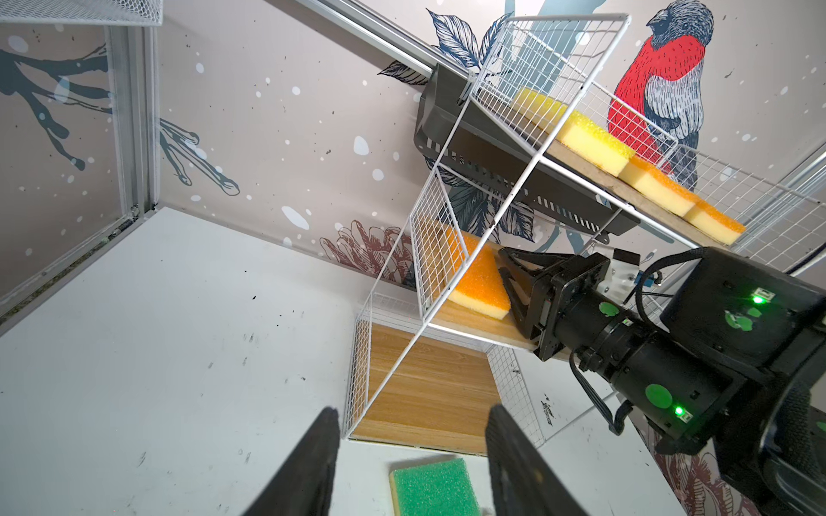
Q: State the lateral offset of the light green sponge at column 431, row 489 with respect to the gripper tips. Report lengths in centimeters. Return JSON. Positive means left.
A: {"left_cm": -3.0}
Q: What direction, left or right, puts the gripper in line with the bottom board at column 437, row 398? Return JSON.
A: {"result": "right"}
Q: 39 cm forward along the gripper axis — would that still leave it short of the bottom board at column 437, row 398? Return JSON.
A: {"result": false}
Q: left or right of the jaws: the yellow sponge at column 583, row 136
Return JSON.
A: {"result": "right"}
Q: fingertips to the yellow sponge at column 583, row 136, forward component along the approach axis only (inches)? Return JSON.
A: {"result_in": 6.9}
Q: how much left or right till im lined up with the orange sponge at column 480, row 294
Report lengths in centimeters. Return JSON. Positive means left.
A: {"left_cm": -7.5}
